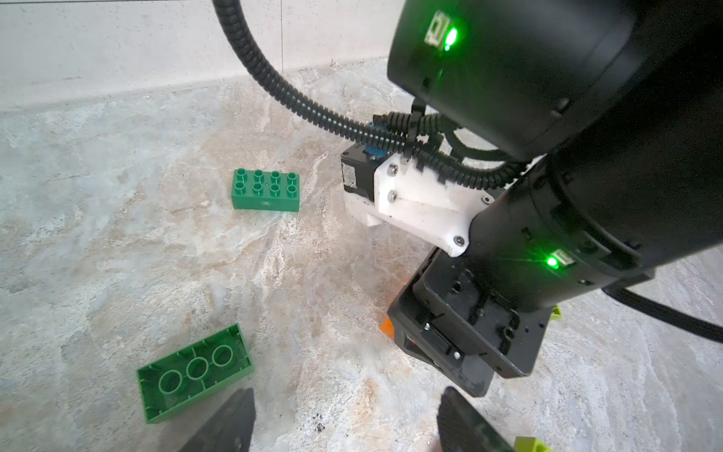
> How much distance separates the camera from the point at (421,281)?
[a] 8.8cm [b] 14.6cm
b
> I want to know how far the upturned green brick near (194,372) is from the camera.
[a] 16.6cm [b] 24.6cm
a
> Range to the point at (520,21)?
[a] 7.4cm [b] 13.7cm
a
